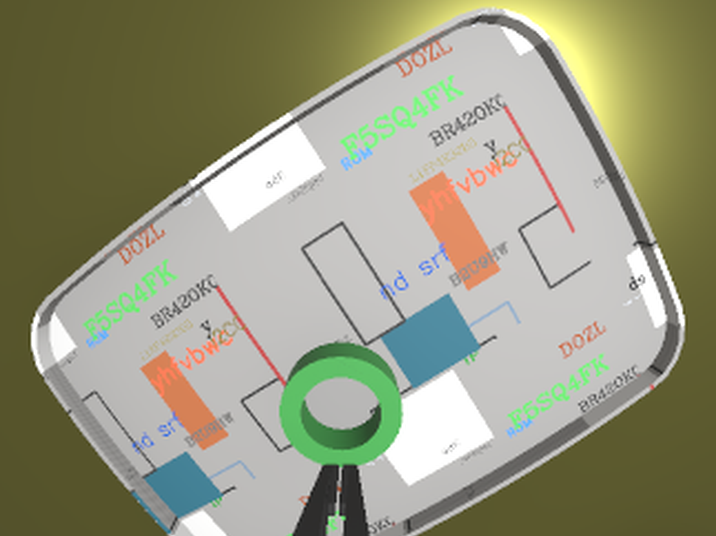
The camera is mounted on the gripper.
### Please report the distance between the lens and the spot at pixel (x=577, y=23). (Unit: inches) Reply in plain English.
The camera is separated from the spot at pixel (x=577, y=23) by 7.5 in.

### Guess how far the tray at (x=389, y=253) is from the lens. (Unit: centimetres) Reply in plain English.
The distance between the lens and the tray at (x=389, y=253) is 20.2 cm.

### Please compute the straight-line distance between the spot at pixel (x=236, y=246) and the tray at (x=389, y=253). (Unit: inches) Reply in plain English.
The direct distance between the spot at pixel (x=236, y=246) and the tray at (x=389, y=253) works out to 2.4 in.

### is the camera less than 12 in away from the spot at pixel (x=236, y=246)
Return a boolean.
true

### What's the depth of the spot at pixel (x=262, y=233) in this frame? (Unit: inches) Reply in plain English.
The range from the camera to the spot at pixel (x=262, y=233) is 7.9 in.

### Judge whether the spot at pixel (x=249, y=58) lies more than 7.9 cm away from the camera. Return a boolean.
true

